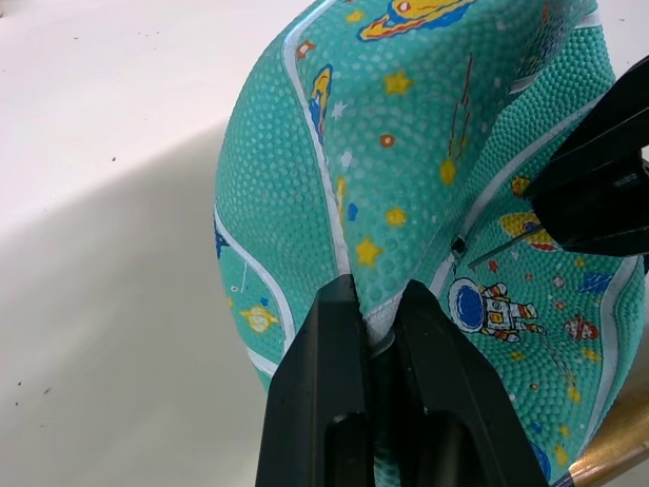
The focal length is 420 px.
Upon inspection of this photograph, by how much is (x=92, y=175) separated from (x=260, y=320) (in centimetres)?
18.2

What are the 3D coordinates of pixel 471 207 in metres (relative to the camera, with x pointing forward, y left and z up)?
(0.158, -0.056, 0.014)

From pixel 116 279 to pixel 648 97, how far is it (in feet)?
0.727

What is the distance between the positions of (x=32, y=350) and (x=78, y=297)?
30mm

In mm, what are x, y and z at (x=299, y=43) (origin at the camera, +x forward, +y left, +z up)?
(103, 6, 50)

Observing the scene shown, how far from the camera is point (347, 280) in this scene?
7.8 cm

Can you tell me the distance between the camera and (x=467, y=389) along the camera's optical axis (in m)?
0.061

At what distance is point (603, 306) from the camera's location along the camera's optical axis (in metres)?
0.137

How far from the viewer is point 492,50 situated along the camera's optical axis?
2.96 inches

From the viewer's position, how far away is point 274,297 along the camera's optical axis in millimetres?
120

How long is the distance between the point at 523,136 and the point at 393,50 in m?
0.089

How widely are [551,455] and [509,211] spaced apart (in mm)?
85

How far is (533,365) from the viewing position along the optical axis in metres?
0.123

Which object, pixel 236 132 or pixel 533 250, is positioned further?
pixel 533 250

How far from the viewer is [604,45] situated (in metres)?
0.143

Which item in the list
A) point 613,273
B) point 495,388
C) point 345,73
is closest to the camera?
point 495,388

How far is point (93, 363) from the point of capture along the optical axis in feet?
0.616

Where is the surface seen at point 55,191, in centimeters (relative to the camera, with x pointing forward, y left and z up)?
(23.8, 15.6, 3.0)

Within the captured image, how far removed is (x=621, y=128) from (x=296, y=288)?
91 millimetres

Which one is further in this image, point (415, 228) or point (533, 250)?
point (533, 250)

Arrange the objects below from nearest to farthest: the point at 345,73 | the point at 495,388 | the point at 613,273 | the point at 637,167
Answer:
the point at 495,388, the point at 345,73, the point at 637,167, the point at 613,273

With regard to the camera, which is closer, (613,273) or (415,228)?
(415,228)

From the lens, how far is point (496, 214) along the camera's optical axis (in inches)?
6.10
